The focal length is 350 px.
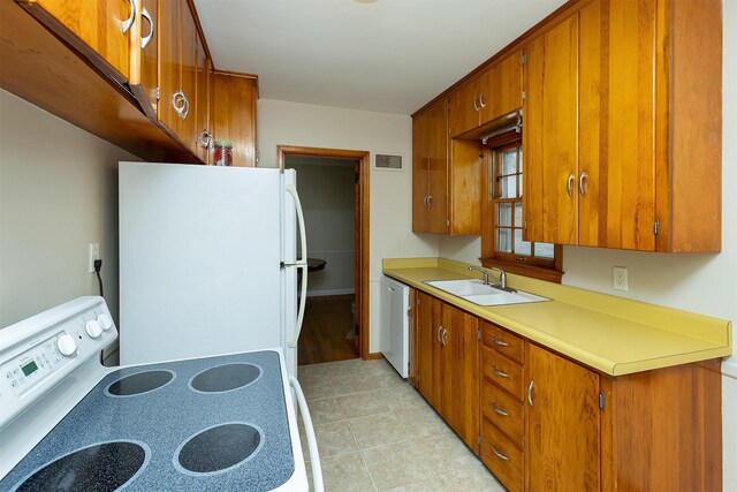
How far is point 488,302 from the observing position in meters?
2.38

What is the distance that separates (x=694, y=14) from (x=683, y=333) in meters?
1.21

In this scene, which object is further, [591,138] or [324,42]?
[324,42]

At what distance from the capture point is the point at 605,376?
3.91ft

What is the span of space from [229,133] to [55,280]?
5.04 feet

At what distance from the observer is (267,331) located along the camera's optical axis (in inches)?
72.7

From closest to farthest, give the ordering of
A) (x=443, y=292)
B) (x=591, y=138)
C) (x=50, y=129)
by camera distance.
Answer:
(x=50, y=129), (x=591, y=138), (x=443, y=292)

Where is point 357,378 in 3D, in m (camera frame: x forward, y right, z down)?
(3.03, -0.09, 1.14)

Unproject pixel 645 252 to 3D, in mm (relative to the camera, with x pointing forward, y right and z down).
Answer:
(1612, 1265, 32)

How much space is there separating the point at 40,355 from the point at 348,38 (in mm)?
1973

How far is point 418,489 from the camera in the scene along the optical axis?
1776 mm

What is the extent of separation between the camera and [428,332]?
8.29 feet

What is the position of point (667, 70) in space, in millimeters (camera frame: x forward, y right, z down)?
(1254, 1062, -622)

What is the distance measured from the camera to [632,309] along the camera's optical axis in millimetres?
1645

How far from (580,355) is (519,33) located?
66.7 inches

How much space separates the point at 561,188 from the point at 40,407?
6.65 ft

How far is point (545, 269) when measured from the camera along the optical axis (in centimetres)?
218

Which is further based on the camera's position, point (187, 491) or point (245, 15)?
point (245, 15)

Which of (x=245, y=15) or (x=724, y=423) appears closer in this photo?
(x=724, y=423)

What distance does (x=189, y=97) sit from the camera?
5.32 feet

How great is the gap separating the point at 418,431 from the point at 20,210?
7.35 ft

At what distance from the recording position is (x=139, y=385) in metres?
1.08

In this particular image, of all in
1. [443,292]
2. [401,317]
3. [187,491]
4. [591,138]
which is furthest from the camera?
[401,317]
